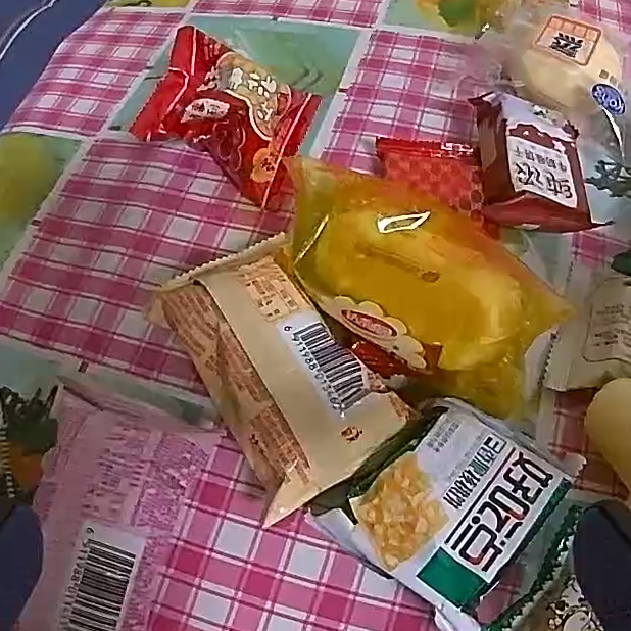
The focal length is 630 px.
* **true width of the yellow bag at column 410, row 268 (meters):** 0.053
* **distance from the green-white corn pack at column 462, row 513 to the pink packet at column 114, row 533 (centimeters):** 10.8
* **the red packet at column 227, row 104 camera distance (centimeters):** 25.2
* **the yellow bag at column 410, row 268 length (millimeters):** 95
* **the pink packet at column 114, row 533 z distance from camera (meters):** 0.181
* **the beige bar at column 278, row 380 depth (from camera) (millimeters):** 198
